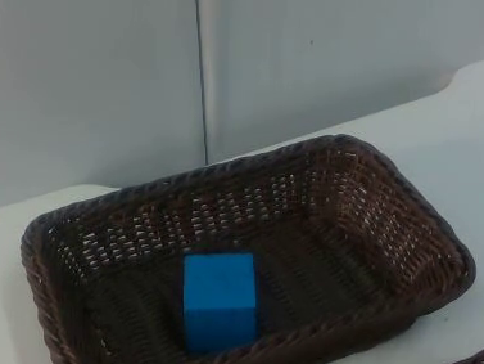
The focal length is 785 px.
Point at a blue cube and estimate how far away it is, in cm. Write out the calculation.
Location: (220, 302)
Edges: (183, 304), (257, 304)
Size in the image = 257 - 183 = 74 px
True size ≈ 5.0 cm
Distance = focal length × true size / size in the image = 785 × 5.0 / 74 = 53.0 cm
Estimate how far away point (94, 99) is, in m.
0.685
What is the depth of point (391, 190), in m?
0.607
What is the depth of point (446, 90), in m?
0.808
